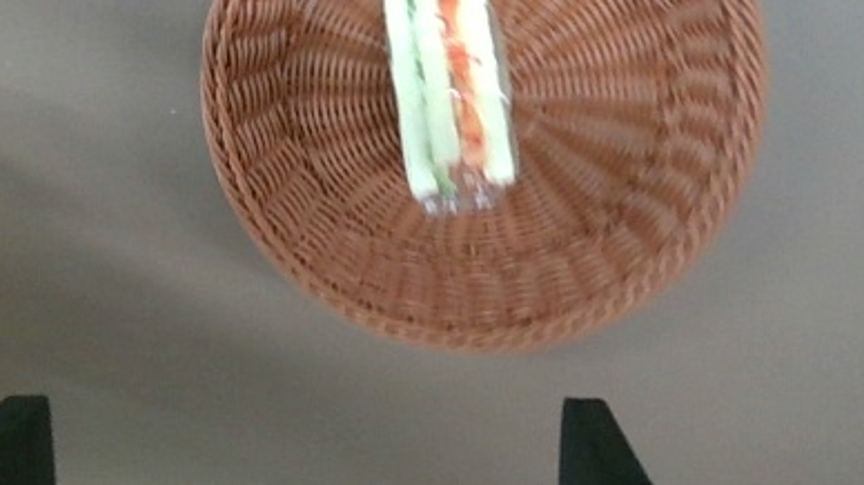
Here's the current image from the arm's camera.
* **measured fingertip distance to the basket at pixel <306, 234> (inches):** 13.2
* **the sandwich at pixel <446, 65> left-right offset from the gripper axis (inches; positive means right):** 1.8
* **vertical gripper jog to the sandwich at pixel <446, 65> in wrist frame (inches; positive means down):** -1.7
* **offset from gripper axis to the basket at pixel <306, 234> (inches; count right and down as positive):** (-1.1, 2.4)
